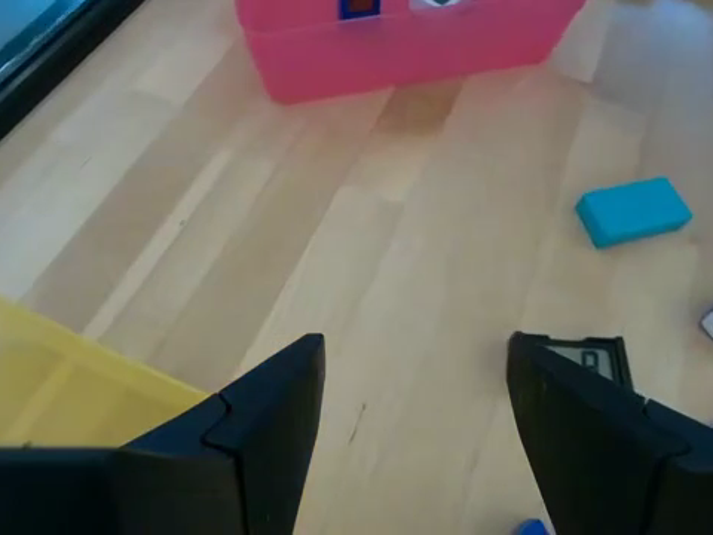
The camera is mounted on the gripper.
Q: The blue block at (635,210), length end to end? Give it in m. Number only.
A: 0.065
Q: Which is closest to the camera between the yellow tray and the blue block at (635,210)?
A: yellow tray
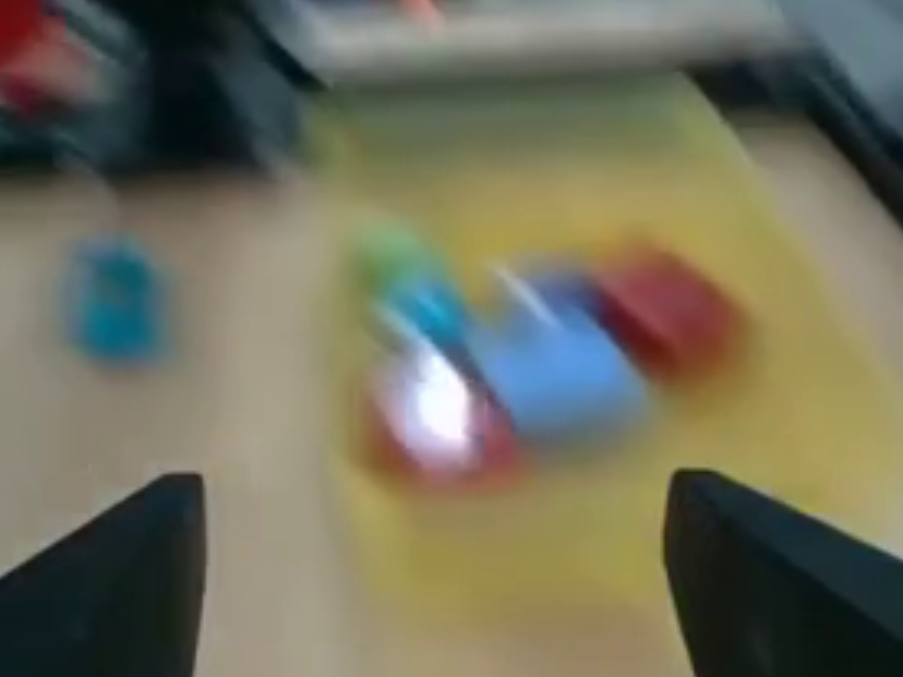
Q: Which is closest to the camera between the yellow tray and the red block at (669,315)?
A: red block
